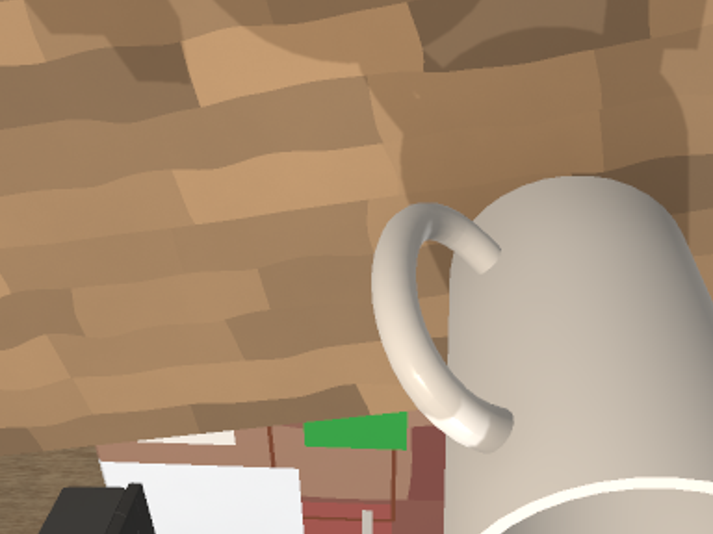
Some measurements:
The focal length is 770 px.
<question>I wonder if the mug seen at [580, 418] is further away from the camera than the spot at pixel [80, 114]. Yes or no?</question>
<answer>No.</answer>
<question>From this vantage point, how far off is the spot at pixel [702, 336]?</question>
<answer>17.4 cm.</answer>
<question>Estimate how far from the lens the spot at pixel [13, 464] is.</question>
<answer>162.2 cm.</answer>
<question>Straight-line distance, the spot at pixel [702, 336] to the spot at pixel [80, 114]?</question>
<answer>18.2 cm.</answer>
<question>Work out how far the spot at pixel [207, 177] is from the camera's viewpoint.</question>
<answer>24.3 cm.</answer>
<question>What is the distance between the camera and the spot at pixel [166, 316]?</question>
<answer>27.8 cm.</answer>
